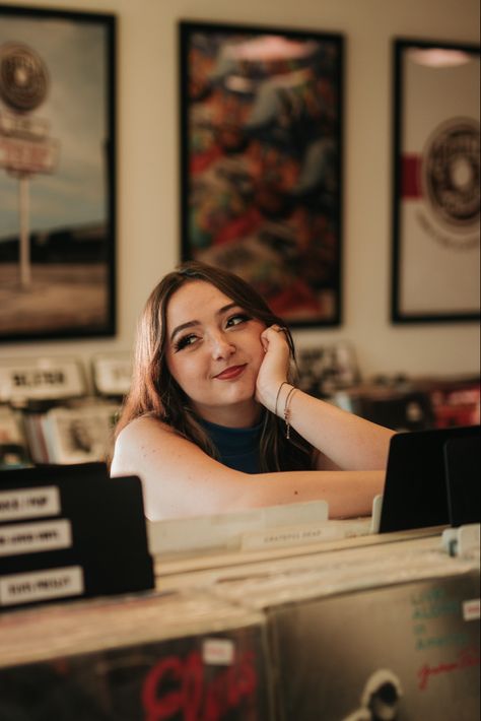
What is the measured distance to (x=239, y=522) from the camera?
1.08 m

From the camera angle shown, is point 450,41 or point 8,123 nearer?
point 8,123

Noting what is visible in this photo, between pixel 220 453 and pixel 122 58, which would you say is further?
pixel 122 58

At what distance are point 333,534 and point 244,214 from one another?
3.09 metres

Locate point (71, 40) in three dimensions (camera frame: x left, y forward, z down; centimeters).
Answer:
(64, 369, -121)

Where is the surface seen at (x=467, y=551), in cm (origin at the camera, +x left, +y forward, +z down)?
(-25, 105, 21)

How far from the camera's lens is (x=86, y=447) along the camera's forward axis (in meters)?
3.49

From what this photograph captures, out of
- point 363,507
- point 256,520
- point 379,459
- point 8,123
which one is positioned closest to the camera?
point 256,520

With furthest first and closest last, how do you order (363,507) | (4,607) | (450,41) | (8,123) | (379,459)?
(450,41), (8,123), (379,459), (363,507), (4,607)

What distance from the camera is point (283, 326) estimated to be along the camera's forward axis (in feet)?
6.86

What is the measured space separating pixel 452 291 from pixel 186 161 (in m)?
1.43

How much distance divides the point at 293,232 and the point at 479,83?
1.18 meters

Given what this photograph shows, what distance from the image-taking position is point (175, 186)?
3.95 metres

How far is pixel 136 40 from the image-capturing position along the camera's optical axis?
3818mm

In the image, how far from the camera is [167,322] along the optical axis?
1.95 m

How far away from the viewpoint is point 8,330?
3.67 m

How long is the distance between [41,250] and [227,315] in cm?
193

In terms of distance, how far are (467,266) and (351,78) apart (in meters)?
1.03

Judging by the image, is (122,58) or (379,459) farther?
(122,58)

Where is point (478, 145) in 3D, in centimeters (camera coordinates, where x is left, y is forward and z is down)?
(-111, 454, -100)

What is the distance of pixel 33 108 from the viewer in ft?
12.0

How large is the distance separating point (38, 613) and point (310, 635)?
26cm

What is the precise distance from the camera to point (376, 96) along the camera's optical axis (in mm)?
4316
